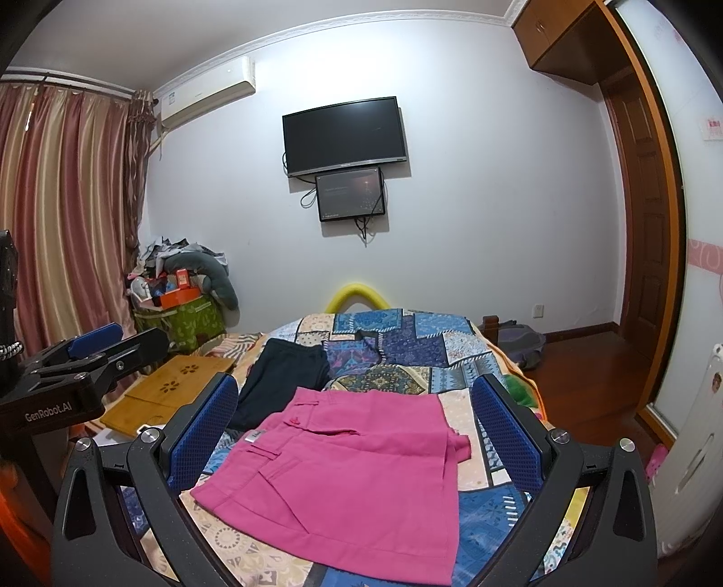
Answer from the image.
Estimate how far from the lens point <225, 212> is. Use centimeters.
178.3 cm

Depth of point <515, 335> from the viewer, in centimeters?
149.9 cm

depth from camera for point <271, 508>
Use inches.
9.5 in

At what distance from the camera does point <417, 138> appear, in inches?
58.5 in

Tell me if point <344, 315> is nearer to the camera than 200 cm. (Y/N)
Y

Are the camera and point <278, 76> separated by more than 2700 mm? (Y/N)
N

